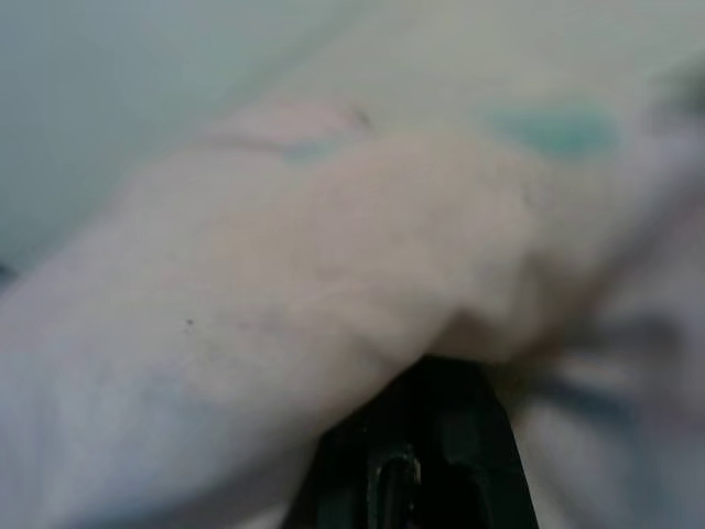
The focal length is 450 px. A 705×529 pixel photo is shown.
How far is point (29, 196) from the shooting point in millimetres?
756

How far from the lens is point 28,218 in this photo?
76.4cm

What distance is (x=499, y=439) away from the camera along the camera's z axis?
0.216 feet

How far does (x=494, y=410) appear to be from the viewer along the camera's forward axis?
2.72 inches

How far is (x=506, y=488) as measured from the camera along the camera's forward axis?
6.1 cm
